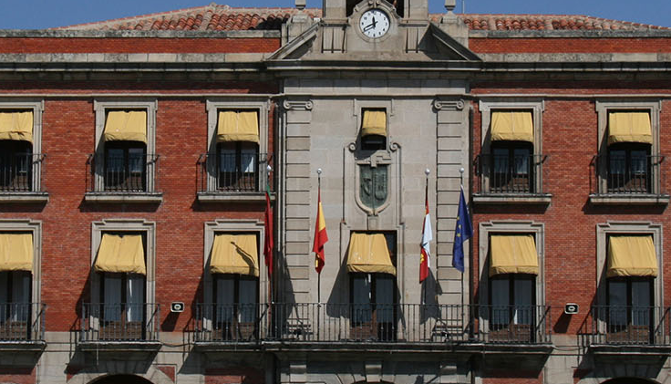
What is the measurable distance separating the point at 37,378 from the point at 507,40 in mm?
15351

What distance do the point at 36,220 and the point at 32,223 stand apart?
131 mm

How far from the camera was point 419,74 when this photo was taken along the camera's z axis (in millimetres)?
49973

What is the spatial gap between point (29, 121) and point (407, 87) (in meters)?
10.1

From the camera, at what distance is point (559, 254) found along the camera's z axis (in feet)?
164

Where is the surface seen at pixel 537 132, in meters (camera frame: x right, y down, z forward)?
(5.35, -1.57, 50.23)

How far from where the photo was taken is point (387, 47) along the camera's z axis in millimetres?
50176

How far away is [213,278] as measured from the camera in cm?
4966

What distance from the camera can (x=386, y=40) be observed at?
1977 inches

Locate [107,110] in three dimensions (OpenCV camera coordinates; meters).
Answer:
(-6.12, -2.17, 50.15)

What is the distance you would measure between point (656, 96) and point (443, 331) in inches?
337

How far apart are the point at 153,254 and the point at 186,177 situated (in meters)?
2.23

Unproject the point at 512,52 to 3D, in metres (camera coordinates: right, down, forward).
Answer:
(4.74, -3.74, 50.66)

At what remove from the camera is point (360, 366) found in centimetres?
4834

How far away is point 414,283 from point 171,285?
20.9 ft

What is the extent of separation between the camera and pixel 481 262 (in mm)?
49830

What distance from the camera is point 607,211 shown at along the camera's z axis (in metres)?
50.0

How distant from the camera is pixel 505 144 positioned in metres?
50.4
